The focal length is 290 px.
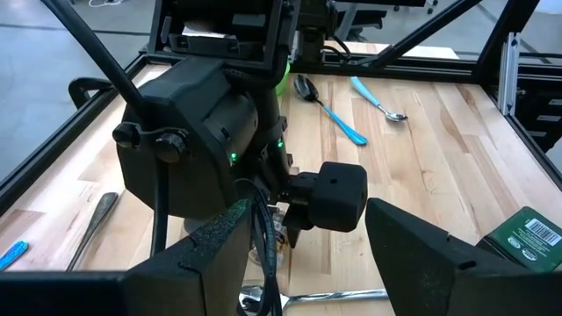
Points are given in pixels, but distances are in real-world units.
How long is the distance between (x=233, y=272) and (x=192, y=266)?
0.95 inches

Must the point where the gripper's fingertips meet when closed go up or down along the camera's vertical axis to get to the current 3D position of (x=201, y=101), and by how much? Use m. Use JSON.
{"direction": "up", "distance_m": 0.047}

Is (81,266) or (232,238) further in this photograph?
(81,266)

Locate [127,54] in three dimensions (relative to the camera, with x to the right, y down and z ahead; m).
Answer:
(-1.476, -1.004, 2.672)

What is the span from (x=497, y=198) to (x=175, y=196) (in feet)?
1.354

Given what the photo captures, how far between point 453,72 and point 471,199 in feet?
1.087

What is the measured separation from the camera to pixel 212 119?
13.6 centimetres

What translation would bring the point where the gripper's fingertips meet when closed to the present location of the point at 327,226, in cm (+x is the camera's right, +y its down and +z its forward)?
(2.5, 3.3, 11.8)

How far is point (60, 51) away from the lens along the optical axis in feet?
8.898

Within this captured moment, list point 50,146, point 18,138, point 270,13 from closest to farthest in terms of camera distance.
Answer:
point 270,13
point 50,146
point 18,138

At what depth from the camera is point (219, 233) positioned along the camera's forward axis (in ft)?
0.253

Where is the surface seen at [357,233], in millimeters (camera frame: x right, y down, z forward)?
(88, 87, 338)

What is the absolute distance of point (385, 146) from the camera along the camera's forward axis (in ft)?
1.472

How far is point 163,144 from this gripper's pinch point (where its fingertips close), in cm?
7.0

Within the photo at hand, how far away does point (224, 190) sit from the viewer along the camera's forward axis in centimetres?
14.1

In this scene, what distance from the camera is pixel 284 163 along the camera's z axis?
0.240 m

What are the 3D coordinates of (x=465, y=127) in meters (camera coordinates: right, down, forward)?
(0.312, -0.057, 0.483)

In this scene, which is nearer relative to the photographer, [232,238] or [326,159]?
[232,238]

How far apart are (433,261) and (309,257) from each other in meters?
0.265

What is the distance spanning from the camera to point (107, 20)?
326.0cm

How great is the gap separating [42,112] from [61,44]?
1246 mm

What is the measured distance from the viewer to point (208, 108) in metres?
0.136

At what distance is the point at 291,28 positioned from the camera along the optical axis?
16.1 cm

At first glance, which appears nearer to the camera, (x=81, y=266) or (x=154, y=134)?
(x=154, y=134)

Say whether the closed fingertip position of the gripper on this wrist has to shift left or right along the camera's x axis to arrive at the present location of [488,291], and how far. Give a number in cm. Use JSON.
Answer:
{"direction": "right", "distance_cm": 2.6}

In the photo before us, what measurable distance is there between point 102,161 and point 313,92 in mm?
363

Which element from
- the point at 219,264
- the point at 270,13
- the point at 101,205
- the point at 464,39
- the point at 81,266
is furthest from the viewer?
the point at 464,39
